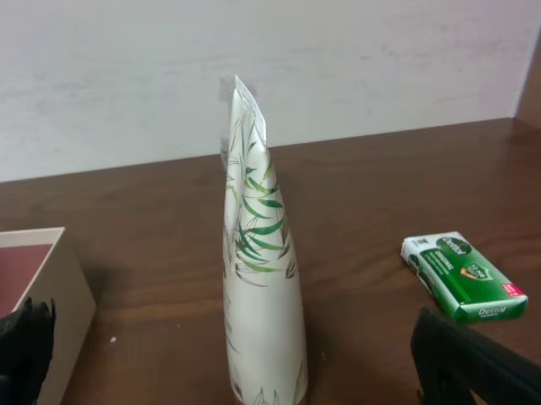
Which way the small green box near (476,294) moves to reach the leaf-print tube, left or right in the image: left.
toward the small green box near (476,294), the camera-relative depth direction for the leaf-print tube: farther
